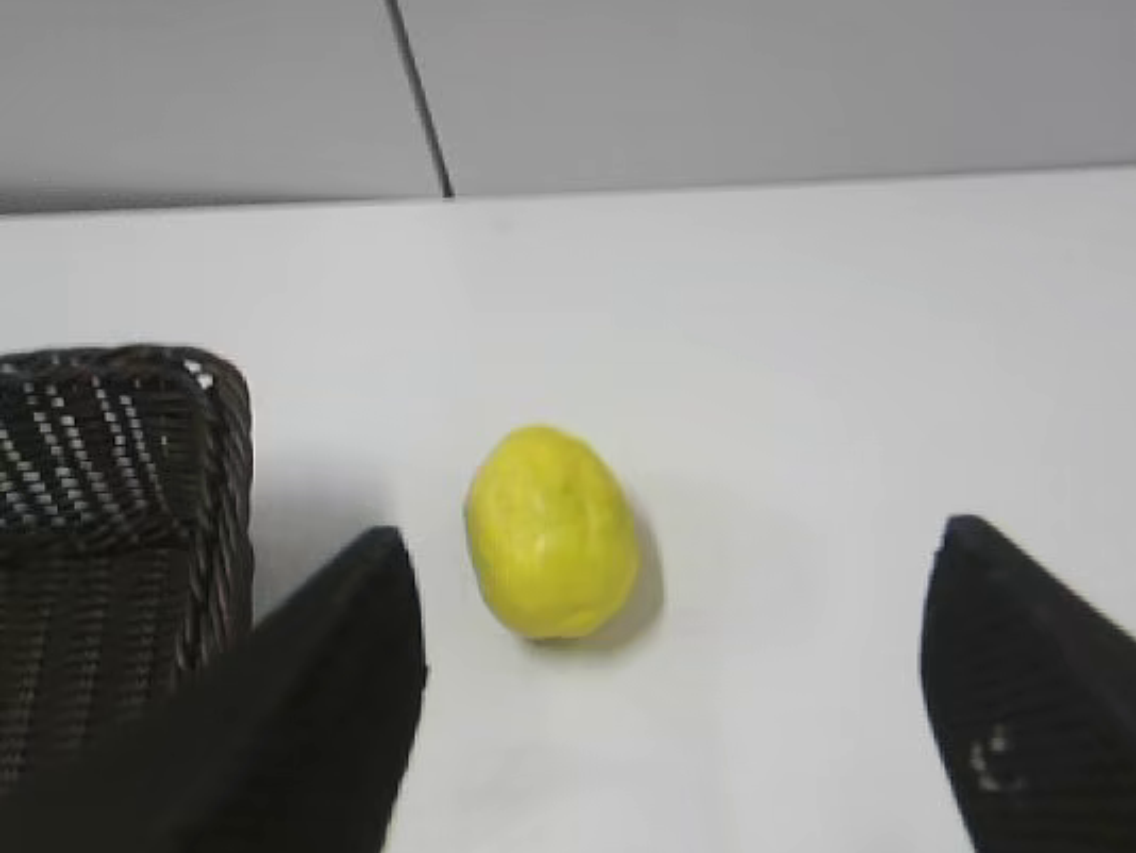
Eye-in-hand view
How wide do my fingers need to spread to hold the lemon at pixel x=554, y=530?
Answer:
I'd estimate 5.9 centimeters.
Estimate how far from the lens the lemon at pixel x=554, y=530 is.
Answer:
Its depth is about 35.7 centimeters.
